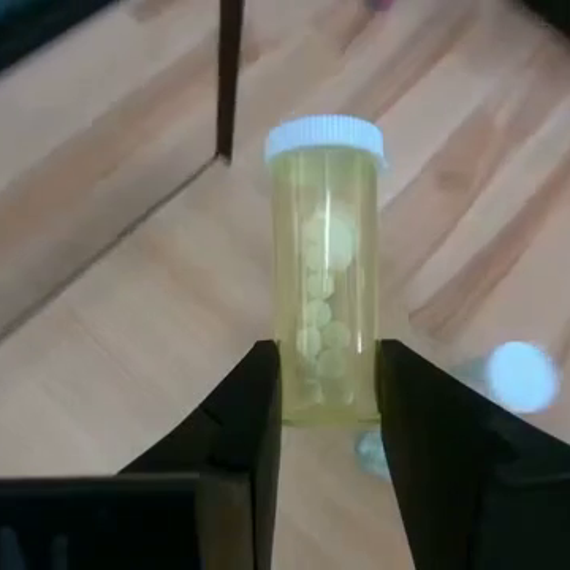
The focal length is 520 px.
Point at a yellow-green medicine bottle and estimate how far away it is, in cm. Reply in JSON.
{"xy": [323, 149], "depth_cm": 10.6}
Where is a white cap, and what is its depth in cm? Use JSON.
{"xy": [521, 374], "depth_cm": 18.7}
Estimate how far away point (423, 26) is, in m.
0.389
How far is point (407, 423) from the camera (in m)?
0.085
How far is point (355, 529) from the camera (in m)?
0.218
